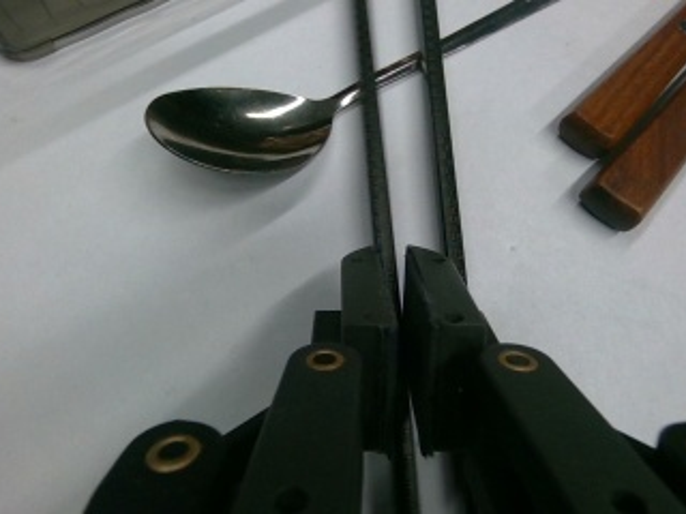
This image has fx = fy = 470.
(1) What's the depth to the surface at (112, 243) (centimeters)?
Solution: 11.8 centimeters
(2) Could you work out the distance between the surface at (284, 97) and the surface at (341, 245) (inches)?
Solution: 1.7 inches
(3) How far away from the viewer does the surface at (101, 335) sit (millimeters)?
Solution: 108 millimeters
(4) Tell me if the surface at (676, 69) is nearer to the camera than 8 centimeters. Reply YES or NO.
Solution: NO
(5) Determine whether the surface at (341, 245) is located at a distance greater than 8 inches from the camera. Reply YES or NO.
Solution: NO
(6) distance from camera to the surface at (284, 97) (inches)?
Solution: 4.9 inches
